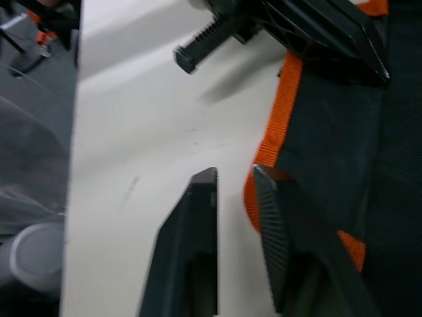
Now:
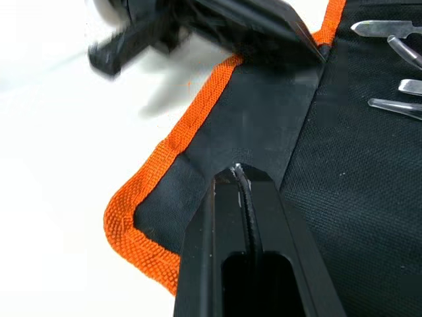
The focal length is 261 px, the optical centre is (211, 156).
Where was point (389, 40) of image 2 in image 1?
out of view
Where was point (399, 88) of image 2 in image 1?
out of view
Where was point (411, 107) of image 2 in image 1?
out of view
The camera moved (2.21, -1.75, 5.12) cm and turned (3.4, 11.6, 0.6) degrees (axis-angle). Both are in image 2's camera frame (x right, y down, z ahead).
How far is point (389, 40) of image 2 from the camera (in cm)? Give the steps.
Same point in image 1: out of view, so can't triangulate
Depth: about 12.6 cm
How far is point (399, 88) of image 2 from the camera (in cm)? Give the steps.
Same point in image 1: out of view, so can't triangulate
Depth: about 11.1 cm
